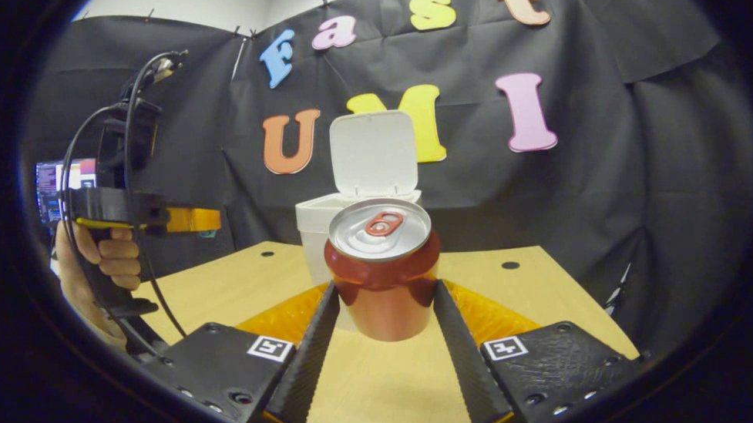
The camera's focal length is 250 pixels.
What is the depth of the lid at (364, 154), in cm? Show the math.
Physical span ≈ 19.2 cm
Edges: (332, 156), (416, 151)
Apparent span = sqrt((416 - 332)^2 + (156 - 151)^2) = 84 px
Distance = focal length * physical span / apparent span = 250 * 19.2 / 84 = 57.1 cm
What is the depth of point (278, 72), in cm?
104.1
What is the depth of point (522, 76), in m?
0.682
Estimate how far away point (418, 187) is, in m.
0.842
